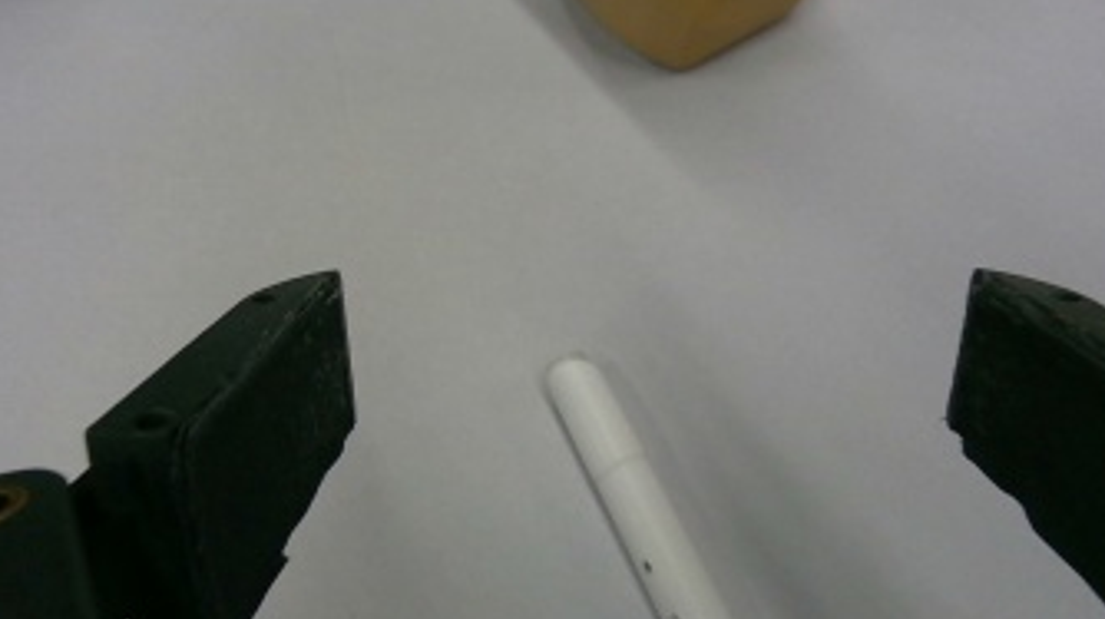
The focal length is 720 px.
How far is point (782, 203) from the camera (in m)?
0.191
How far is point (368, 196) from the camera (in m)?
0.202
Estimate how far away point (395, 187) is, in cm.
20.3
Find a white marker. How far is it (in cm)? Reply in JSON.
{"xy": [696, 617], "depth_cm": 13.7}
